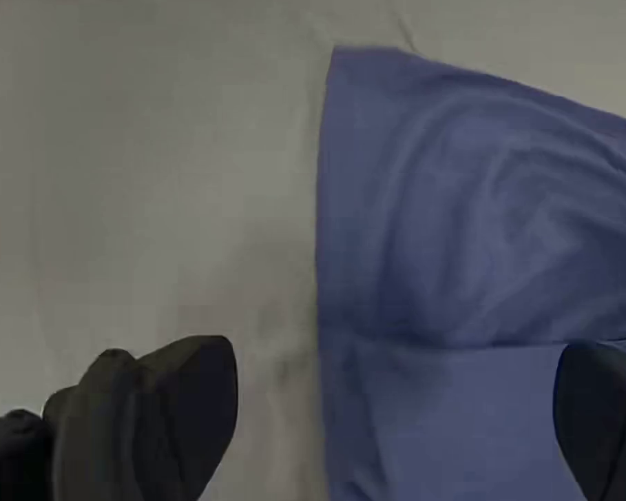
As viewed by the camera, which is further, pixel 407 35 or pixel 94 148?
pixel 407 35

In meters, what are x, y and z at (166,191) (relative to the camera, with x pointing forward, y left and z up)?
(0.288, 0.113, 0.040)

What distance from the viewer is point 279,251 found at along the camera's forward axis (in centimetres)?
26.9

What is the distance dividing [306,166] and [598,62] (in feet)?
1.665

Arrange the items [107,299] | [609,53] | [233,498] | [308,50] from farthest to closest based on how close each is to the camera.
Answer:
[609,53]
[308,50]
[107,299]
[233,498]

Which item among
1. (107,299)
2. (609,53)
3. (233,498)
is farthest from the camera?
(609,53)

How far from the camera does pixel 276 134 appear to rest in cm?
31.7

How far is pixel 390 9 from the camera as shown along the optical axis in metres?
0.440

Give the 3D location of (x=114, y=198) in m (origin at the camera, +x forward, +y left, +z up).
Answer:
(0.284, 0.156, 0.034)

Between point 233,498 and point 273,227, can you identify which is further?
point 273,227

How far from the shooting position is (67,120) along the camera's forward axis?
31.7 centimetres

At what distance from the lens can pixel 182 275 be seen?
259 mm

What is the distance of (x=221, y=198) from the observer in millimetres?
286

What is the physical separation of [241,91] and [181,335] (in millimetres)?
221

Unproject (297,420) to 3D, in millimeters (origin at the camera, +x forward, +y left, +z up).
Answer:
(223, 12, -101)

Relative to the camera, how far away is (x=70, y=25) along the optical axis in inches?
15.30

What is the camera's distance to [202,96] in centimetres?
33.5

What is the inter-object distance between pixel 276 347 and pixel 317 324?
30mm

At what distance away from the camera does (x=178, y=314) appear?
0.247 m

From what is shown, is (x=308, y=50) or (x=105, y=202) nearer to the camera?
(x=105, y=202)

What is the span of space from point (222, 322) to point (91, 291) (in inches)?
3.85

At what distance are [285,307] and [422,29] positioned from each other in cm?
38.3

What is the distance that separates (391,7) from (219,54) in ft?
0.817
